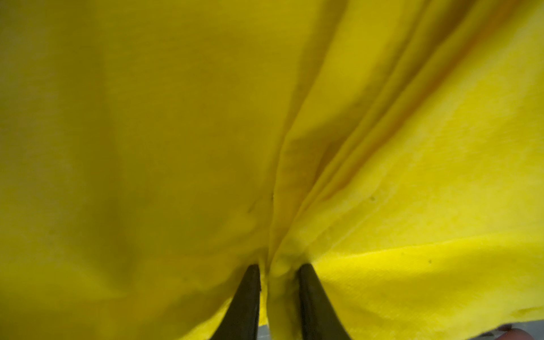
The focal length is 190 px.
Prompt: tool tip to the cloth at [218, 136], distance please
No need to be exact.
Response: Approx. 7 cm

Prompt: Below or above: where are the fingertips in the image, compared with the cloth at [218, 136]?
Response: Below

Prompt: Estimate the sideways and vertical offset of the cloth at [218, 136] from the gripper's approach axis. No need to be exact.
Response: 2 cm to the left, 6 cm up

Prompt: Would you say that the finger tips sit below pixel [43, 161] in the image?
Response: Yes

